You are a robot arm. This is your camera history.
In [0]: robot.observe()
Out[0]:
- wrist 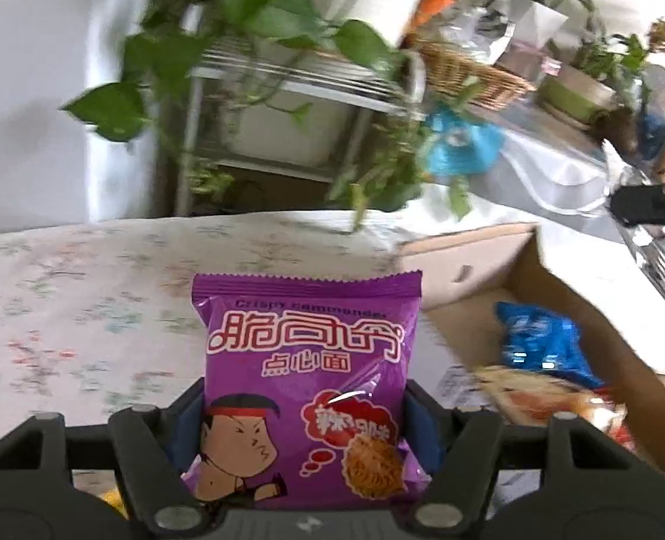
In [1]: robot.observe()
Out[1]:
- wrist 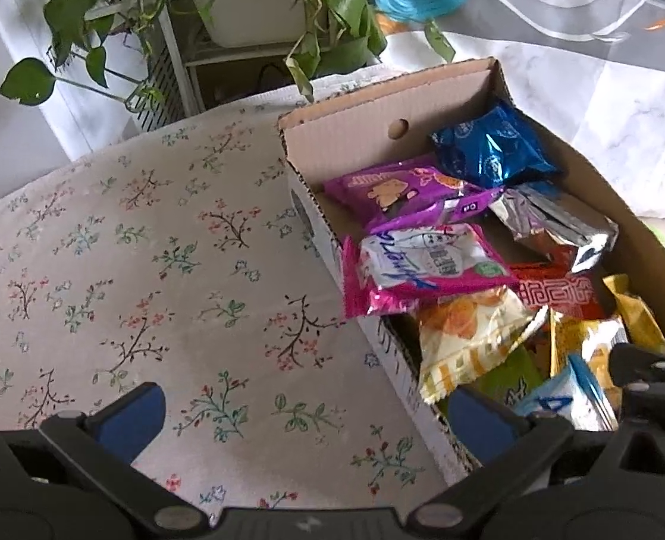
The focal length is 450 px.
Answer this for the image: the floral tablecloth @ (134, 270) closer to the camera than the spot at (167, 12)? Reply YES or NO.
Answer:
YES.
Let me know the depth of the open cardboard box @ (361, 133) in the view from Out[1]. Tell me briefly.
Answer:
Depth: 0.317 meters.
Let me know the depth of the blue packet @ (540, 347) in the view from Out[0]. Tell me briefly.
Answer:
Around 0.317 meters.
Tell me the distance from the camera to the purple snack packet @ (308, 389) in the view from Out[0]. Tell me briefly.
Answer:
Approximately 0.127 meters.
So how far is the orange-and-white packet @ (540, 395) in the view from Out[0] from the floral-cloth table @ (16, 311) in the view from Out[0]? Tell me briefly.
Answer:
Around 0.378 meters.
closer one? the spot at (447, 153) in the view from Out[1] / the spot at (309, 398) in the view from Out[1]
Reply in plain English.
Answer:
The spot at (309, 398) in the view from Out[1], I think.
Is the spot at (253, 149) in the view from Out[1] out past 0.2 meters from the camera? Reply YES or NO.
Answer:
YES.
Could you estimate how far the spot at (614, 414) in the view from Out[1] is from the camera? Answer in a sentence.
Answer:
The spot at (614, 414) in the view from Out[1] sits about 0.198 meters away.
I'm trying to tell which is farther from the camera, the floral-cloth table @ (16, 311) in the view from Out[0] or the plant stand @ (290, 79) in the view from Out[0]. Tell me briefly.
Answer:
My answer is the plant stand.
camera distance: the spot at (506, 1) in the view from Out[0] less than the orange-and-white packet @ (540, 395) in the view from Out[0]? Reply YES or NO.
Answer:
NO.
